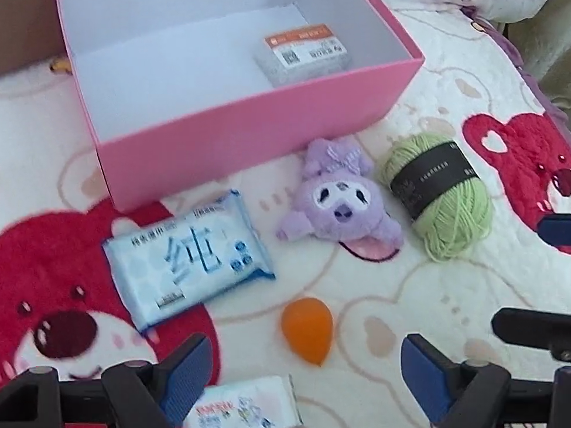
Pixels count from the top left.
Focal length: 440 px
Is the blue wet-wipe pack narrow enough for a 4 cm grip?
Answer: No.
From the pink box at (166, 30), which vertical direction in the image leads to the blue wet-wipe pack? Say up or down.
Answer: Down.
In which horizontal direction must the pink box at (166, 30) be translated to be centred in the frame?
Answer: Right.
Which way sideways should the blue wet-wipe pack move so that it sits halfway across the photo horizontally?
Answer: Right.
